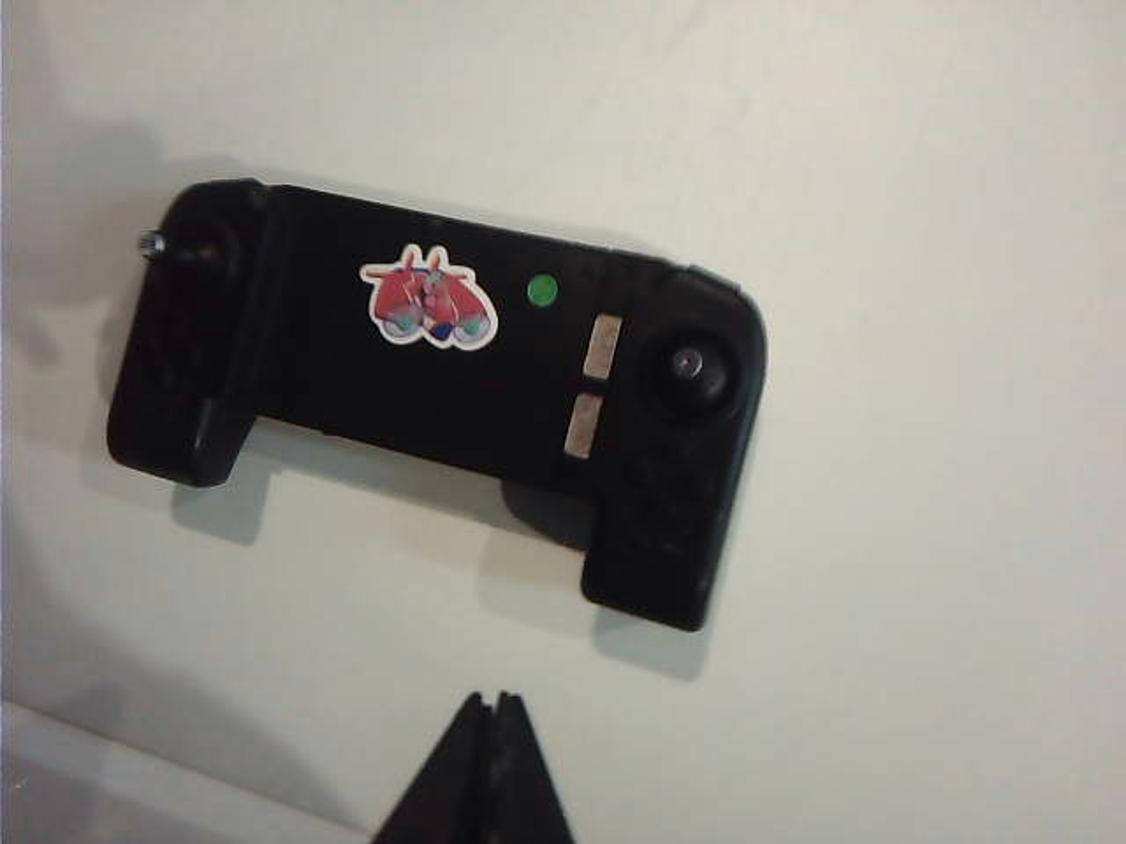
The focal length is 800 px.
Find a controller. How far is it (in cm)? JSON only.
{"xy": [565, 368], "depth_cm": 25.1}
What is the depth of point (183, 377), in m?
0.269
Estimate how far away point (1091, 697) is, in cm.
24.4
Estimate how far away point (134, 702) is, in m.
0.331
